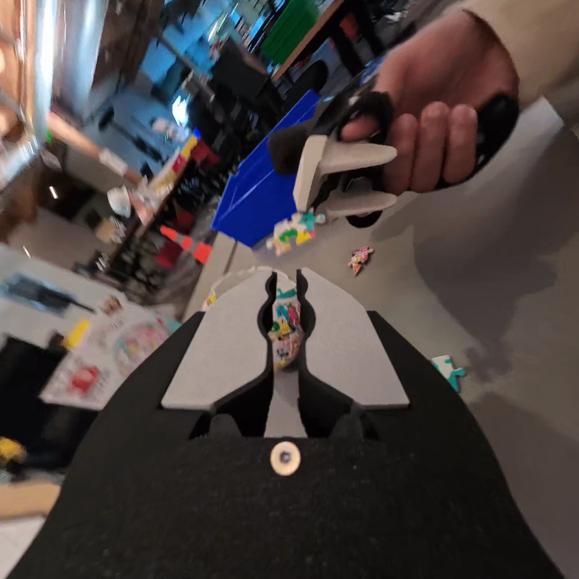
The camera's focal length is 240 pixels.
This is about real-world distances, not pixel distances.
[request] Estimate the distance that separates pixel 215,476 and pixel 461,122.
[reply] 22.2 centimetres.
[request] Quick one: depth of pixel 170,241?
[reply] 437.6 centimetres.
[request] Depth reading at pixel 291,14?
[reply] 118.7 centimetres.
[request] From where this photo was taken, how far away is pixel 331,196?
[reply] 18.1 centimetres.
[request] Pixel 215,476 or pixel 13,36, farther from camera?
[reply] Pixel 13,36.
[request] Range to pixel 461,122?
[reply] 15.8 centimetres.
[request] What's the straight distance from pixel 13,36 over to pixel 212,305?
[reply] 603.0 centimetres.
